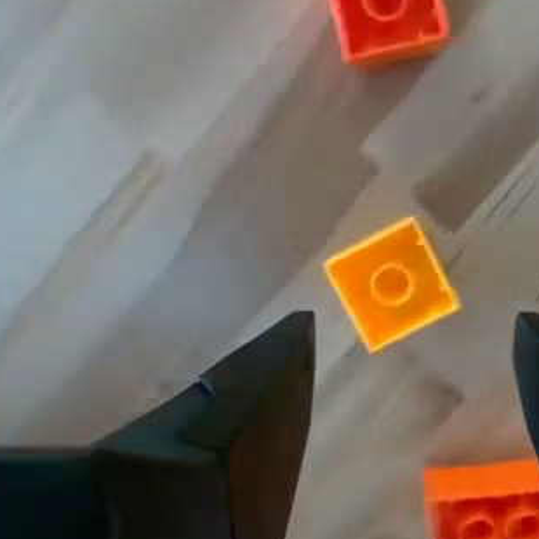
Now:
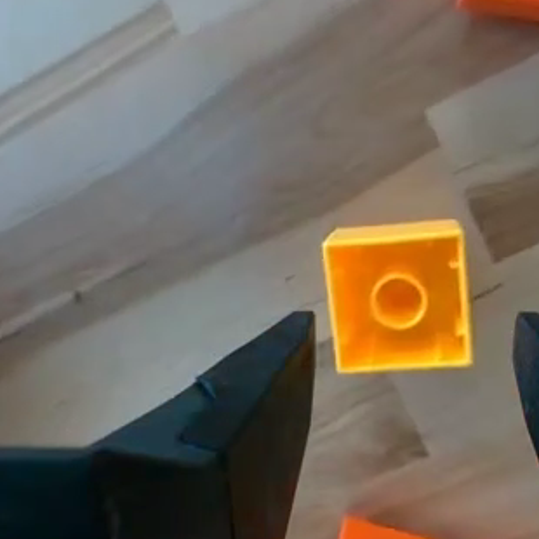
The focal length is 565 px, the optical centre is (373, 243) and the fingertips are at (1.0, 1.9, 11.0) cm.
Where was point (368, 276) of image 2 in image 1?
[364, 275]
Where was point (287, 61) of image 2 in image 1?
[252, 152]
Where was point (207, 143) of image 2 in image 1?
[217, 231]
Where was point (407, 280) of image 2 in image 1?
[392, 267]
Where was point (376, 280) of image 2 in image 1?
[370, 276]
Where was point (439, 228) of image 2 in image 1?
[399, 223]
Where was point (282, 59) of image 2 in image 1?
[248, 153]
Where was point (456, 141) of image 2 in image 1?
[389, 161]
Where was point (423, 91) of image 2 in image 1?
[352, 136]
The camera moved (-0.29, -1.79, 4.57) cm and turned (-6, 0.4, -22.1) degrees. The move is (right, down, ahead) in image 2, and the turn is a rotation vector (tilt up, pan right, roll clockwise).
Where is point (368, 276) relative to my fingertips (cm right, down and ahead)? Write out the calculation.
Match in image 1: (364, 275)
Lens distortion: small
With the camera's turn undone = (364, 275) rotated by (6, -0.4, 22.1) degrees = (360, 211)
Shift in y = 211 - 276 = -65 px
Pixels from centre = 211 - 243 = -32 px
Depth = (focal length * move down - pixels from centre * move ahead) / shift = (565 * (-1.79) - (-32) * 4.57) / (-65) = (-1011.35 - (-146.24)) / (-65) = -865.11 / (-65) = 13.3 cm
Right of the camera = (x - centre x) * depth / focal length = (368 - 373) * 13.3 / 565 = -0.1 cm
Down from the camera = (y - centre y) * depth / focal length = (276 - 243) * 13.3 / 565 = 0.8 cm
From the fingertips = (right, down, depth) - fingertips = (-0.1, 0.8, 13.3) - (1.0, 1.9, 11.0) = (-1.1, -1.1, 2.3) cm
Between the fingers? no
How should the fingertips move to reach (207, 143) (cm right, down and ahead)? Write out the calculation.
Match in image 1: (217, 231)
Lens distortion: small
With the camera's turn undone = (217, 231) rotated by (6, -0.4, 22.1) degrees = (238, 113)
Shift in x = 238 - 207 = 31 px
Pixels from centre = 238 - 373 = -135 px
Depth = (focal length * move right - pixels from centre * move ahead) / shift = (565 * (-0.29) - (-135) * 4.57) / 31 = (-163.85 - (-616.95)) / 31 = 453.1 / 31 = 14.6 cm
Right of the camera = (x - centre x) * depth / focal length = (207 - 373) * 14.6 / 565 = -4.3 cm
Down from the camera = (y - centre y) * depth / focal length = (143 - 243) * 14.6 / 565 = -2.6 cm
From the fingertips = (right, down, depth) - fingertips = (-4.3, -2.6, 14.6) - (1.0, 1.9, 11.0) = (-5.3, -4.5, 3.6) cm
Between the fingers? no
